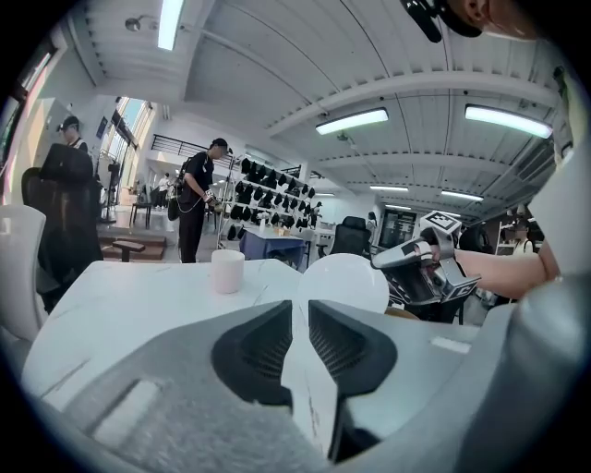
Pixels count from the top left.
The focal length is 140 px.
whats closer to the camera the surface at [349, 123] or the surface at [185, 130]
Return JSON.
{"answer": "surface at [349, 123]"}
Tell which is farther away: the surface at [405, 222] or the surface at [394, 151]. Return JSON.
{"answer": "surface at [405, 222]"}
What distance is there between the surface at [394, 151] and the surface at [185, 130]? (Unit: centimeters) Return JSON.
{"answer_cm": 849}
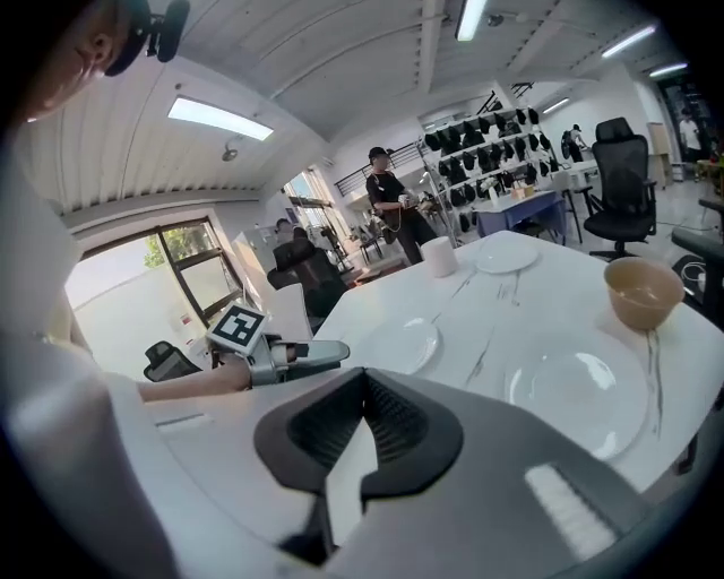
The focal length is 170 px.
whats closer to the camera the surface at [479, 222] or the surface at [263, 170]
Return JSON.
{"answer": "surface at [479, 222]"}
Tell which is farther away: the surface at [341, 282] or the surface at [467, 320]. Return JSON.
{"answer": "surface at [341, 282]"}
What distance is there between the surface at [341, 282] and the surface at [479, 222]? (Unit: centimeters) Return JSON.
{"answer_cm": 176}
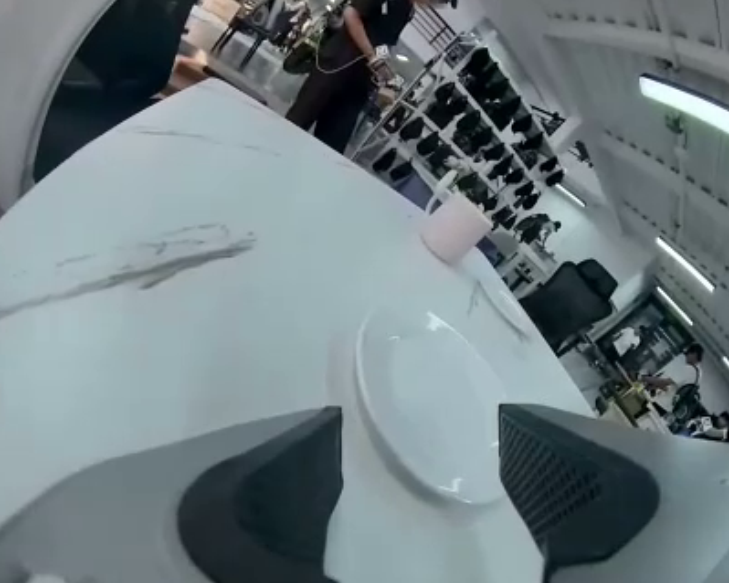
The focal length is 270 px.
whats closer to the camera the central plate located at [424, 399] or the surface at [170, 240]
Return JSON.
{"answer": "surface at [170, 240]"}
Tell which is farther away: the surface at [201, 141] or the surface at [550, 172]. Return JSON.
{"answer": "surface at [550, 172]"}
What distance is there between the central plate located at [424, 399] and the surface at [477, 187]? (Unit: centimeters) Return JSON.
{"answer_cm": 312}
